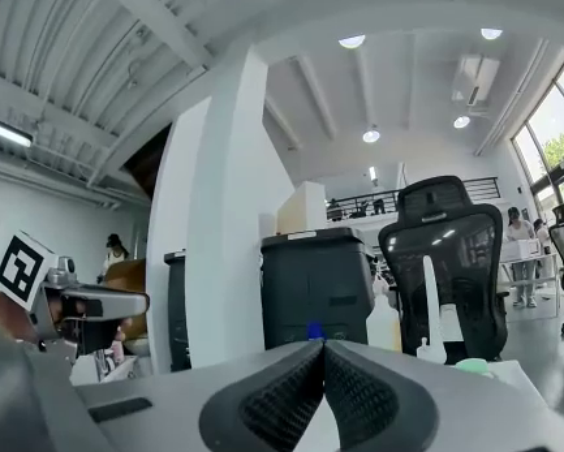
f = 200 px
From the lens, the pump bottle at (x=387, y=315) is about 41.0 cm away.
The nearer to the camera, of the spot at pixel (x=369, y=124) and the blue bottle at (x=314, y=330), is the blue bottle at (x=314, y=330).
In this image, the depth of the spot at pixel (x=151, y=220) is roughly 149.0 cm.
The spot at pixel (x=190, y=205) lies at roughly 87.1 cm from the camera.
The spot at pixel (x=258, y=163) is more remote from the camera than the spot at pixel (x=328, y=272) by 22.2 cm.
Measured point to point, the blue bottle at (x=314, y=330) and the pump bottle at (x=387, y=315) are 27.4 cm apart.
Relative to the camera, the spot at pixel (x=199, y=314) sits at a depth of 71.0 cm.
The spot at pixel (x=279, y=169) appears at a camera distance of 364.2 cm.
